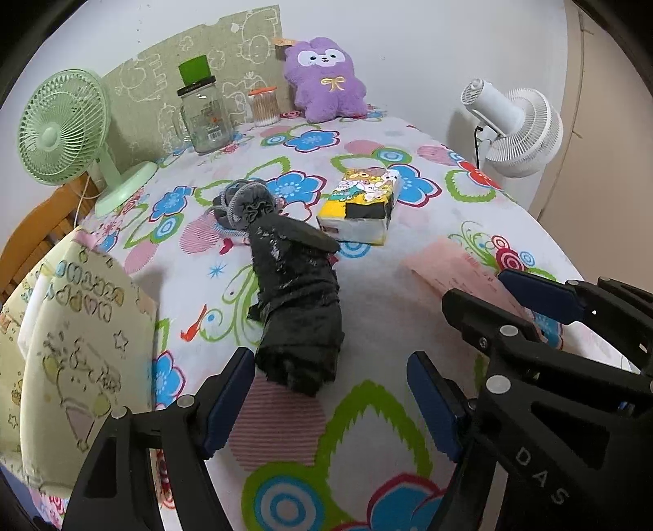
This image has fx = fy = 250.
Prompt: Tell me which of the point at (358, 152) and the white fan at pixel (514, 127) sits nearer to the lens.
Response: the point at (358, 152)

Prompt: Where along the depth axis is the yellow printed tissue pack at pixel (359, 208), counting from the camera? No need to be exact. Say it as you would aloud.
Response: seven inches

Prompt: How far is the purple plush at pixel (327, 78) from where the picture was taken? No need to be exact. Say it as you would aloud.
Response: thirteen inches

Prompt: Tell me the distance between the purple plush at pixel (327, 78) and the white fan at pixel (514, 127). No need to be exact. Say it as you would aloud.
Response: eighteen inches

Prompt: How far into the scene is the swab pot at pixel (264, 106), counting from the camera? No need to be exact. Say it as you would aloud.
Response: fifteen inches

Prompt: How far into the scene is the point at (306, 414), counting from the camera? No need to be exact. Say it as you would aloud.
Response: five inches

